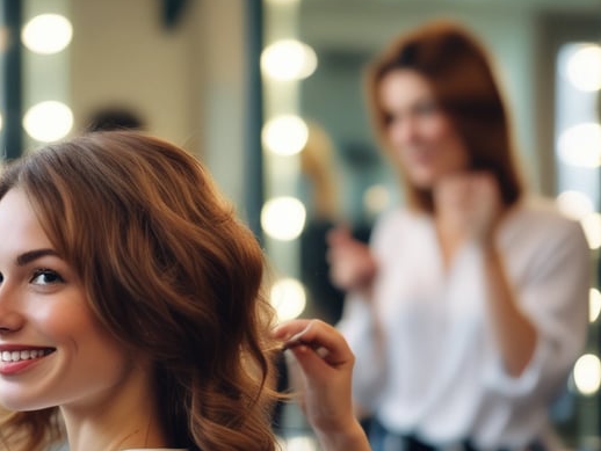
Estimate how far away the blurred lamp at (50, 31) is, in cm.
329.1
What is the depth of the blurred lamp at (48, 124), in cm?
330.3
